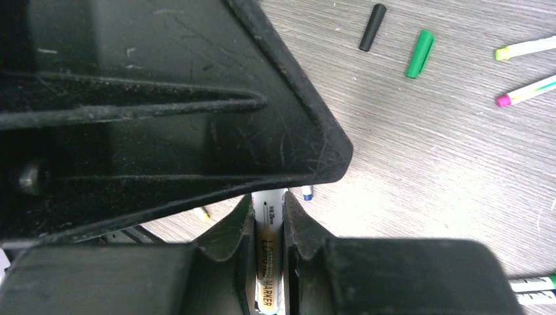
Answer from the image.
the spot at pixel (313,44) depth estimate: 0.301 m.
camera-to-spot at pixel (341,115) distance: 0.301 m.
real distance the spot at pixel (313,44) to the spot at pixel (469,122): 0.169 m.
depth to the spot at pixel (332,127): 0.077 m.
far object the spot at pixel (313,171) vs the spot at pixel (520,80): The spot at pixel (520,80).
